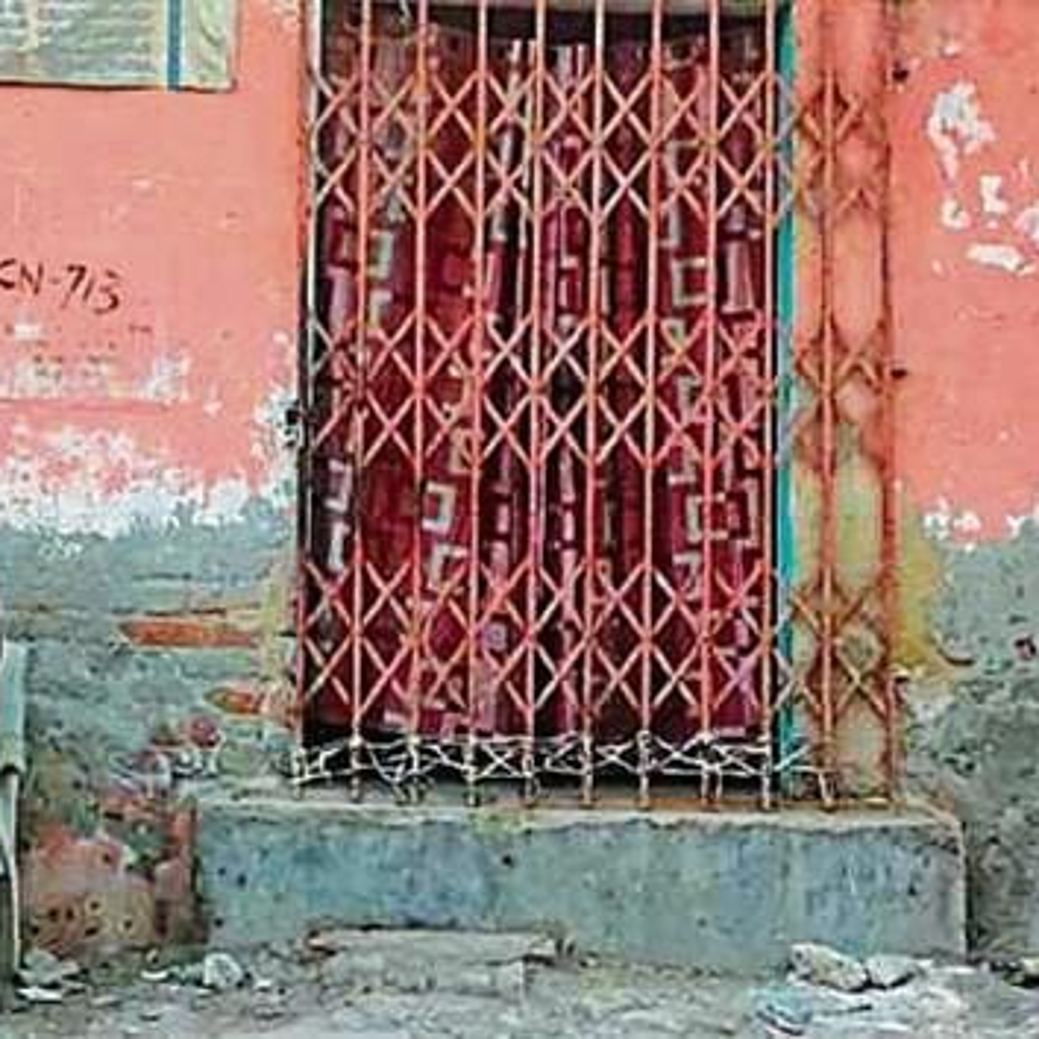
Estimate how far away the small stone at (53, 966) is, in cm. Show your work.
Endpoints: (19, 967), (81, 967)
Actual span ≈ 15.4 cm
Span in pixels = 81 − 19 = 62 px
Focal length ≈ 2580 px
Depth = focal length × actual span / span in pixels = 2580 × 15.4 / 62 = 640.8 cm
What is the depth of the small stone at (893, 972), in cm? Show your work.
Endpoints: (866, 972), (923, 972)
Actual span ≈ 13.5 cm
Span in pixels = 923 − 866 = 57 px
Depth = focal length × actual span / span in pixels = 2580 × 13.5 / 57 = 611.1 cm
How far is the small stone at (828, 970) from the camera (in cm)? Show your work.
Endpoints: (787, 957), (869, 977)
Actual span ≈ 20.1 cm
Span in pixels = √((869 − 787)² + (977 − 957)²) = 84 px
Depth = focal length × actual span / span in pixels = 2580 × 20.1 / 84 = 617.4 cm
